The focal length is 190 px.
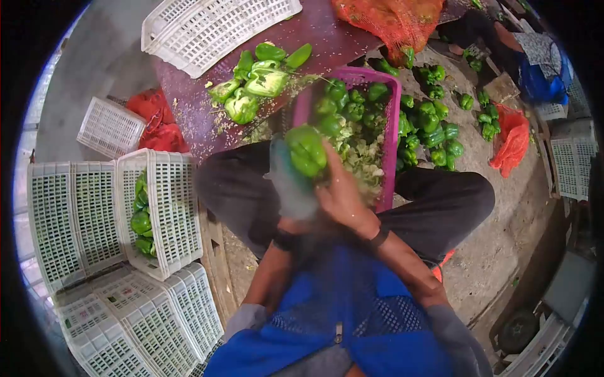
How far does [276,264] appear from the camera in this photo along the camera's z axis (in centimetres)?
35.4

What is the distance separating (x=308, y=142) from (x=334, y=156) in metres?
0.055

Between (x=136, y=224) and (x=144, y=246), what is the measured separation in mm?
138

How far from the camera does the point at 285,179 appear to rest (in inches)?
13.20

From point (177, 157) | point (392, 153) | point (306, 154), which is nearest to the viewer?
point (306, 154)

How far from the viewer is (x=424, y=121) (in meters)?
0.681

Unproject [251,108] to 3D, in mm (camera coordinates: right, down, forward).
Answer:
(-160, -261, 484)

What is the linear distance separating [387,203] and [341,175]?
13.36 inches

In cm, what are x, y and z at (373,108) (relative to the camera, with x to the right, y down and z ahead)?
(26.3, -37.7, 68.9)

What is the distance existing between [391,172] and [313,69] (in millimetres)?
411

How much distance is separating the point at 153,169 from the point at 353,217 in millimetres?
674

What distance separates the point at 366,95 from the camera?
0.674 meters

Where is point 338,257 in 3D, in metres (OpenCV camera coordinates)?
(0.060, 0.114, 0.378)

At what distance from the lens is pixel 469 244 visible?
0.826m

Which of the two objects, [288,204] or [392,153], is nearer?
[288,204]

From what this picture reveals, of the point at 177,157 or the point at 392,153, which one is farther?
the point at 177,157

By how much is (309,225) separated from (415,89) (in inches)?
37.41

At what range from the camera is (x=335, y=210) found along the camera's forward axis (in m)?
0.362

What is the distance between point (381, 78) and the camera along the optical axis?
1.837 ft

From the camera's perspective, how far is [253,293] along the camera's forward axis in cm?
36.1

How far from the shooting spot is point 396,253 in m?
0.345

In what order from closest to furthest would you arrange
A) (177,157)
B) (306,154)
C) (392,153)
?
(306,154), (392,153), (177,157)
